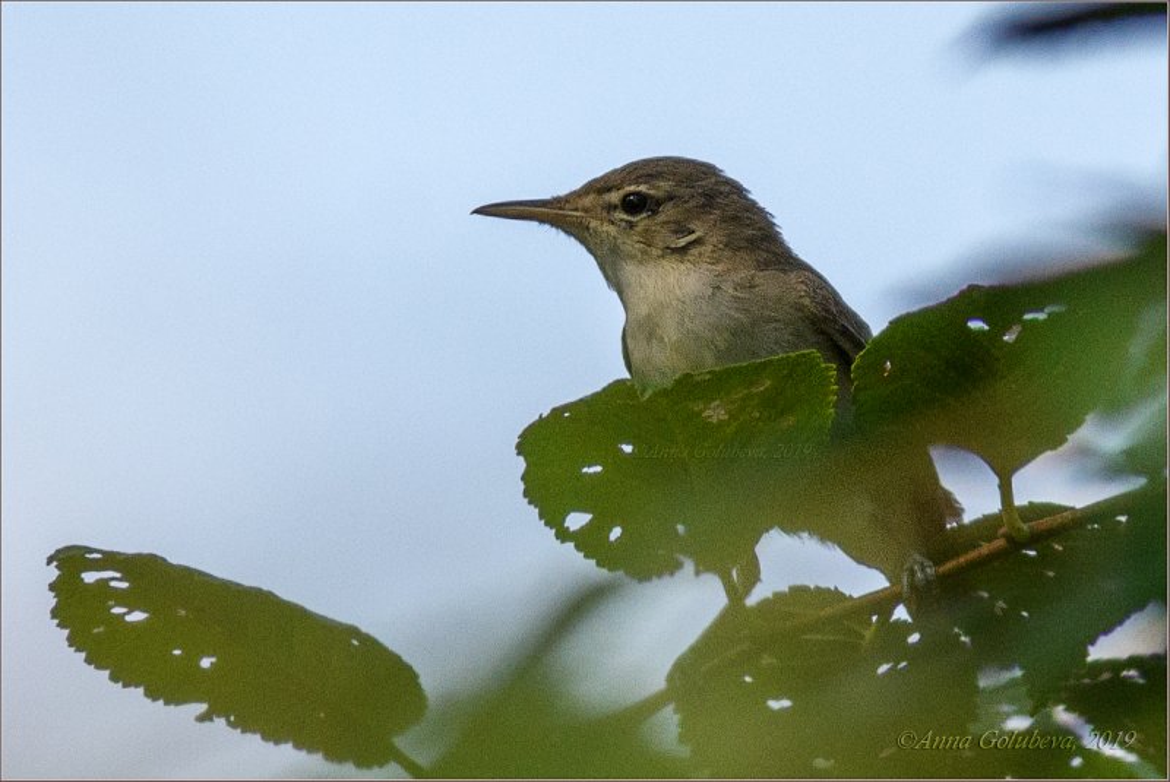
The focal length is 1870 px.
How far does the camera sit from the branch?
It's 29.4 centimeters away.
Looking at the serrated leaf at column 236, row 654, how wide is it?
That'd be about 1.9 centimeters.
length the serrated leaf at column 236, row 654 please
Somewhere around 5.5 centimeters.
